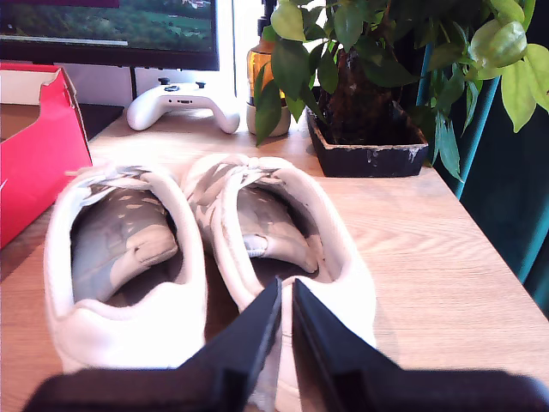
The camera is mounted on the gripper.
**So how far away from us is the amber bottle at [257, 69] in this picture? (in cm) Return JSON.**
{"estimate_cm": 49.2}

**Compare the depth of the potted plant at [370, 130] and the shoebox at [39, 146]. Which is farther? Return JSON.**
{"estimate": "potted plant"}

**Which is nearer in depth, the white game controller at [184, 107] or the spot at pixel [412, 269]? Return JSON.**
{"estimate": "spot at pixel [412, 269]"}

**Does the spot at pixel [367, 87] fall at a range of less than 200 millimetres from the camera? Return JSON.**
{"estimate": false}

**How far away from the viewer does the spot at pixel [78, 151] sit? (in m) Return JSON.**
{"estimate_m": 0.421}

